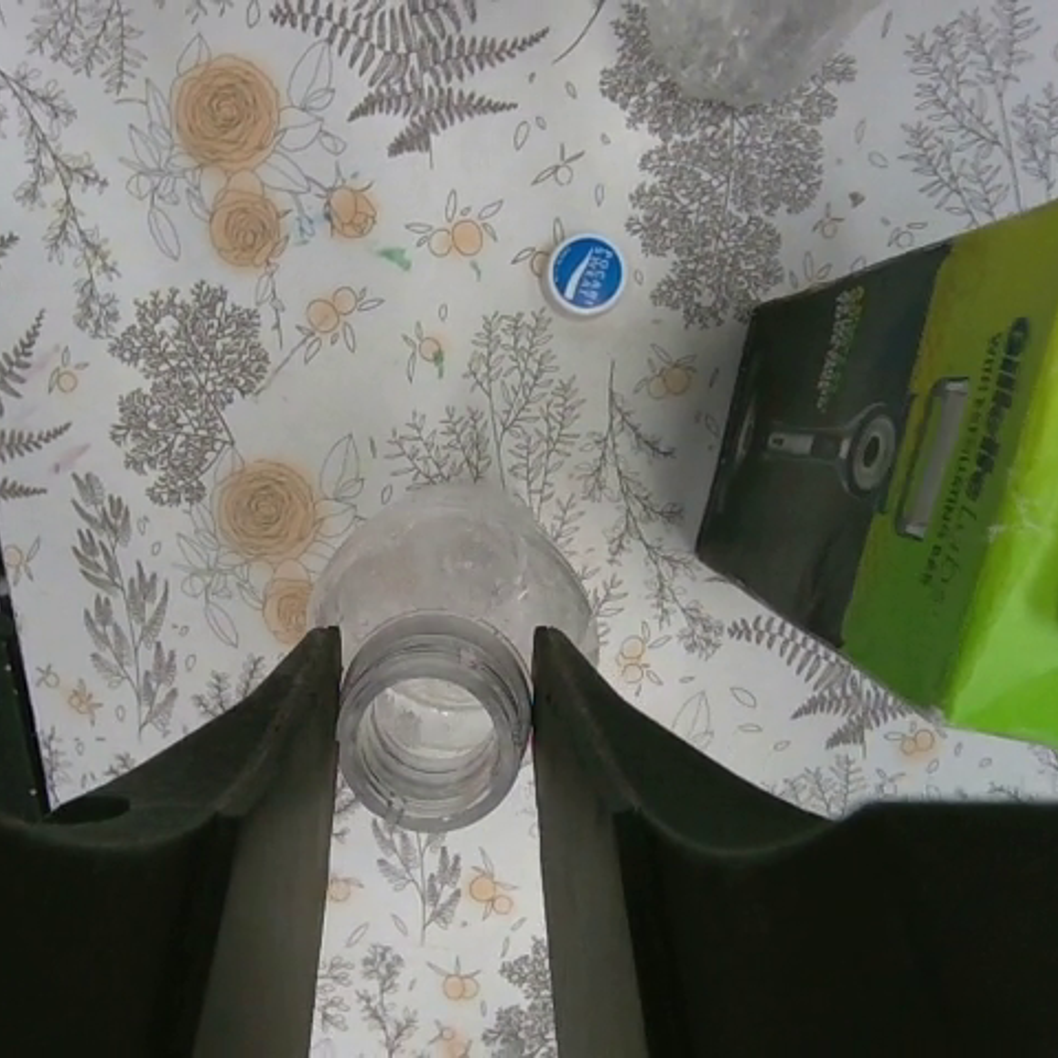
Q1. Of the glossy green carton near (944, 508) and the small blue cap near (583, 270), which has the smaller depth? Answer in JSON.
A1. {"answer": "glossy green carton"}

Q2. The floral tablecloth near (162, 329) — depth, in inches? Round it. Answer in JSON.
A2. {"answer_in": 13}

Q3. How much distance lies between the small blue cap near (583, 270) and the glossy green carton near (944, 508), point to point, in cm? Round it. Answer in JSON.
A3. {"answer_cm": 17}

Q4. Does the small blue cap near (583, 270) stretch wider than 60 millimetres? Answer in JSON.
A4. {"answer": false}

